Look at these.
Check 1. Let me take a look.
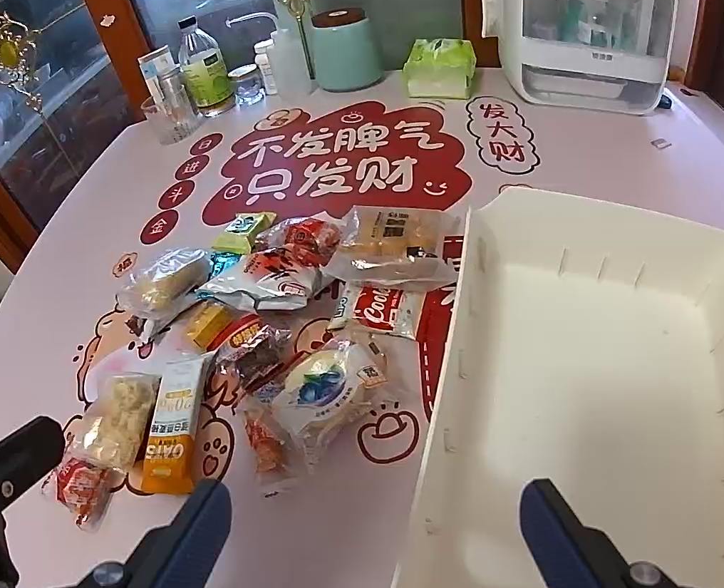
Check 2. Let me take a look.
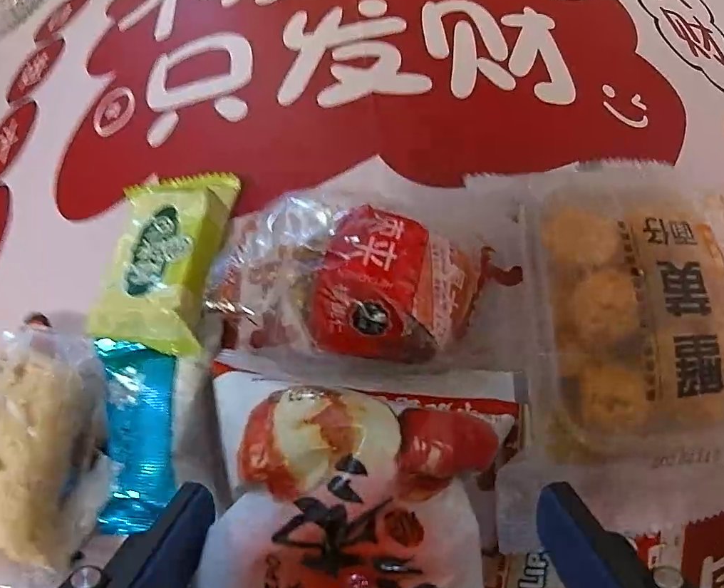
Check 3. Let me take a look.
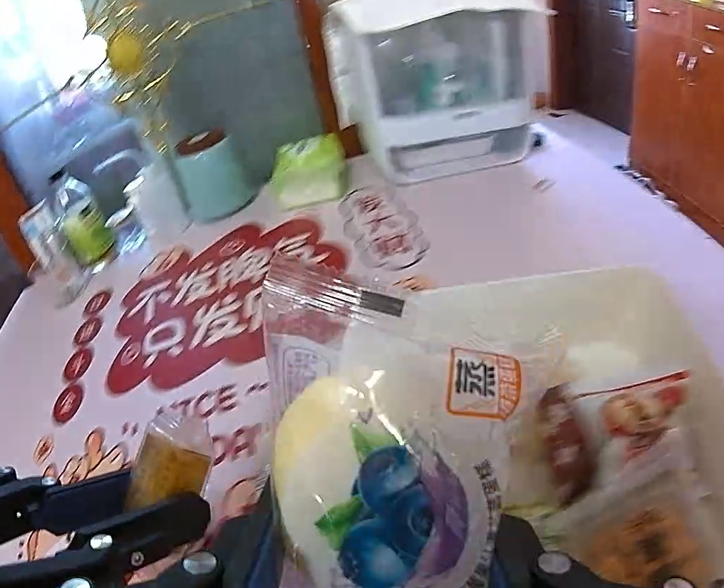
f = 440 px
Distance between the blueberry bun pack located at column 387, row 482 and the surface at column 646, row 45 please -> 2322 mm
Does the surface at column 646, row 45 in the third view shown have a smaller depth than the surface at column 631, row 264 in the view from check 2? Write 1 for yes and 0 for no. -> 0
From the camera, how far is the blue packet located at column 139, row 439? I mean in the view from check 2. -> 119 mm
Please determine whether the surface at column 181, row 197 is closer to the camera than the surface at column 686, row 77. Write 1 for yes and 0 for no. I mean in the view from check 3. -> 1
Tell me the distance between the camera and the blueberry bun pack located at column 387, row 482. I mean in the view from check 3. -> 83 mm
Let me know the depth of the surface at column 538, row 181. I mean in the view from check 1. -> 463 mm
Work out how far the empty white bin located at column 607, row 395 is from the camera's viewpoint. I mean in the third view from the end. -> 287 mm
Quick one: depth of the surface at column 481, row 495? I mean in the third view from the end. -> 258 mm
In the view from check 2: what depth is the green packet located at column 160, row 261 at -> 136 mm
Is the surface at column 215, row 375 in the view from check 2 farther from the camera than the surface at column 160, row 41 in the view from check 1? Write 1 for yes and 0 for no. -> 0
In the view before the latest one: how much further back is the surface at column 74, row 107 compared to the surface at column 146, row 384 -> 67 mm
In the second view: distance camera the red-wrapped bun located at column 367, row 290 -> 117 mm
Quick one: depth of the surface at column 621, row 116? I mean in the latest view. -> 2421 mm
